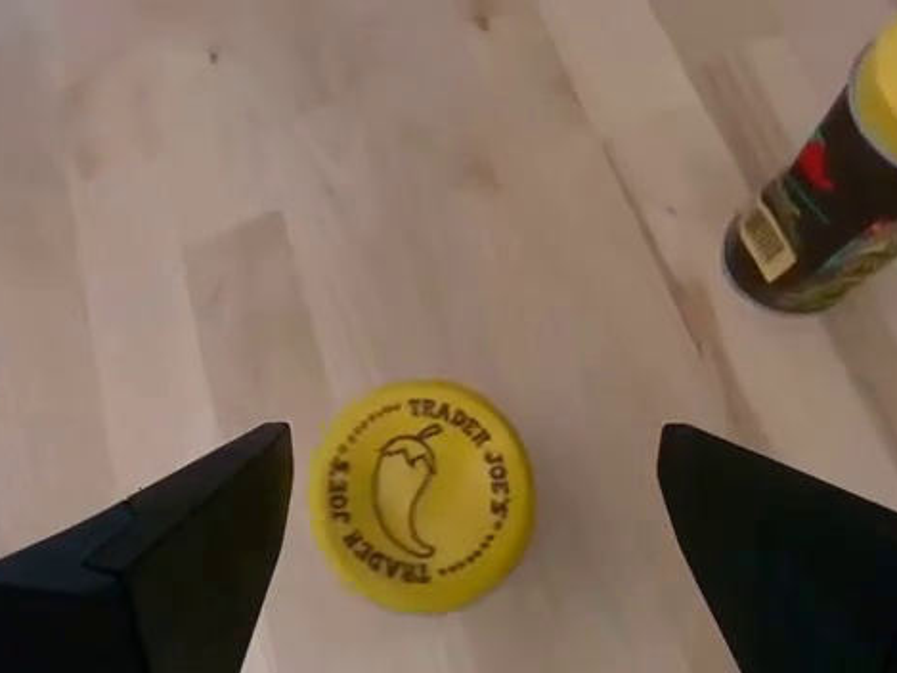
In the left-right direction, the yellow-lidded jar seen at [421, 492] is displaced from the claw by 1.0 centimeters to the left.
